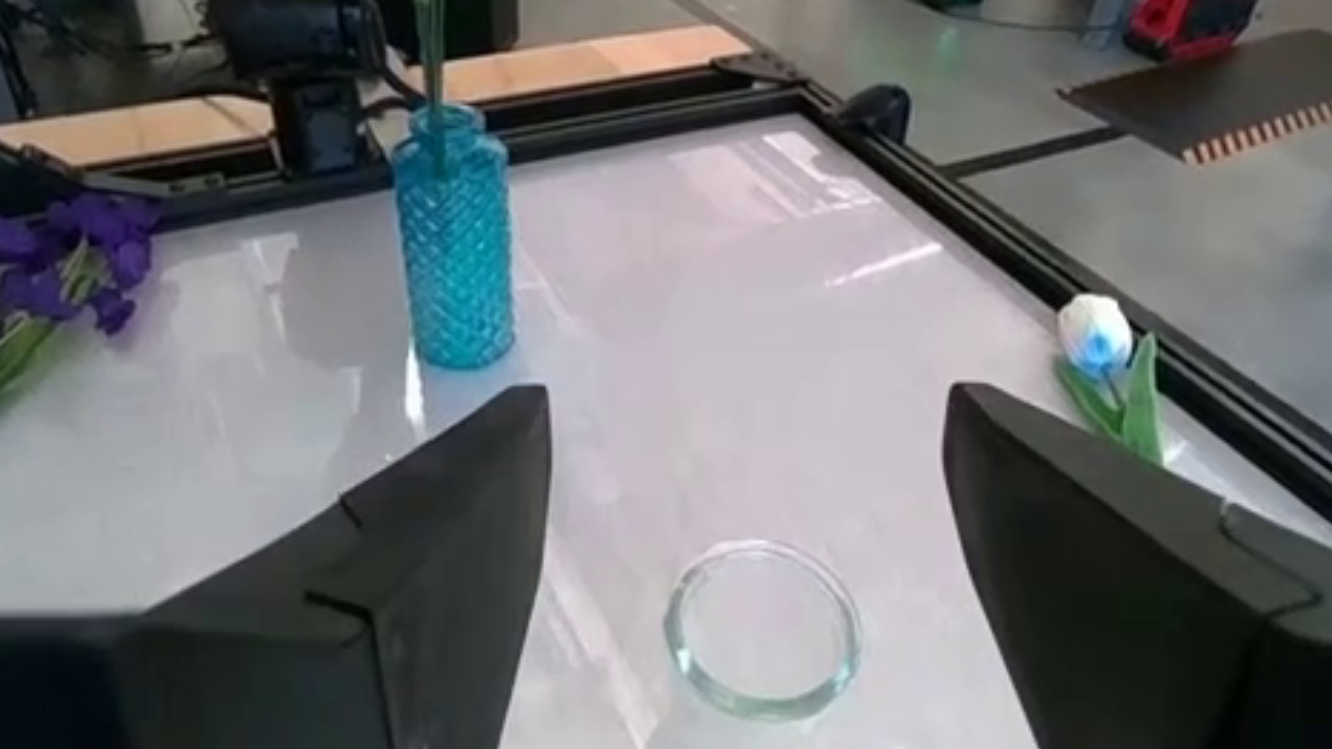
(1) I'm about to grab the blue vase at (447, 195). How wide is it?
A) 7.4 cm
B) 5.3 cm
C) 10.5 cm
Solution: B)
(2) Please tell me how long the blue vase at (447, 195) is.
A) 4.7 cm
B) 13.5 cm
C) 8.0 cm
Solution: B)
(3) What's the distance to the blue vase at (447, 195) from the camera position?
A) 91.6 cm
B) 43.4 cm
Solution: B)
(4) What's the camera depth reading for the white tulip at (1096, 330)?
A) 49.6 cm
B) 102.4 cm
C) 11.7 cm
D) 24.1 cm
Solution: A)
